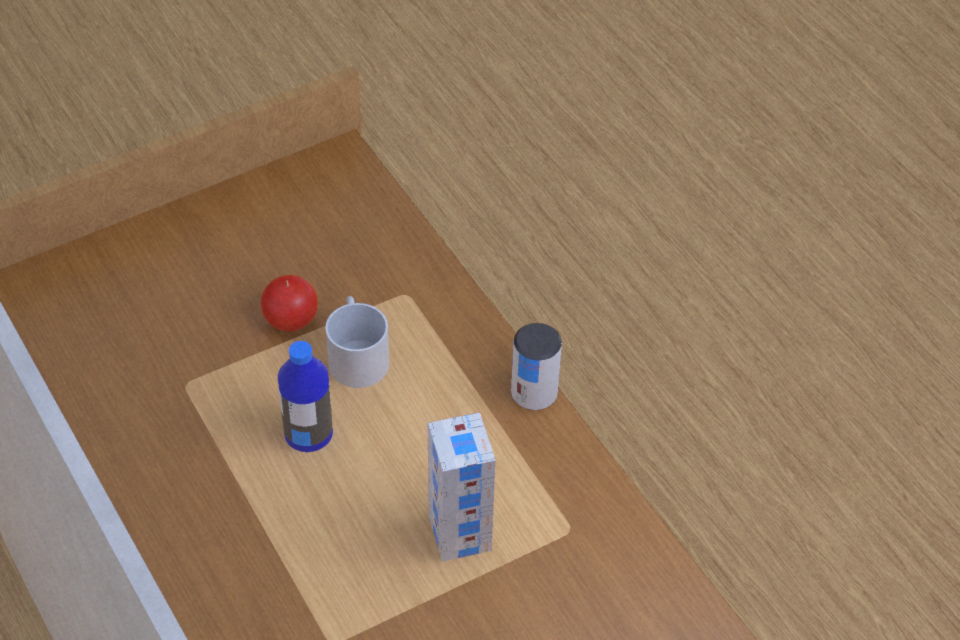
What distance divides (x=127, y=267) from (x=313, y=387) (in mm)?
469

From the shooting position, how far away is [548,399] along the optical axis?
2.456m

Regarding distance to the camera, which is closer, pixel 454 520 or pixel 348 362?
pixel 454 520

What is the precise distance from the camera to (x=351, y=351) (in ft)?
7.963

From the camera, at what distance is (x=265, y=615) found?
2253mm

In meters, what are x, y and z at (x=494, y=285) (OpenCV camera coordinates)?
(0.029, -0.069, 3.517)

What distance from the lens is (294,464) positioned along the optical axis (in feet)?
7.888

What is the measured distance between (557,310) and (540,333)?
1.078m

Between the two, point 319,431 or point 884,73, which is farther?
point 884,73

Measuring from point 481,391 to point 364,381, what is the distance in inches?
6.57

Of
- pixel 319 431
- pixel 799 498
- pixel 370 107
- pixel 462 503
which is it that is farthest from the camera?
pixel 370 107

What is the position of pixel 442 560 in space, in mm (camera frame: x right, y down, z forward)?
(-49, 317, 2305)

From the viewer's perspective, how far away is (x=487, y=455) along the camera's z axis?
2.163 metres

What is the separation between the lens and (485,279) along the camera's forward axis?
3527 millimetres

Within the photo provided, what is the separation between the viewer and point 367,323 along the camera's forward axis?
8.232 feet

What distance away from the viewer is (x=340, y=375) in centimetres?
248.0

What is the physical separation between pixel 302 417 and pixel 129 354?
0.325m
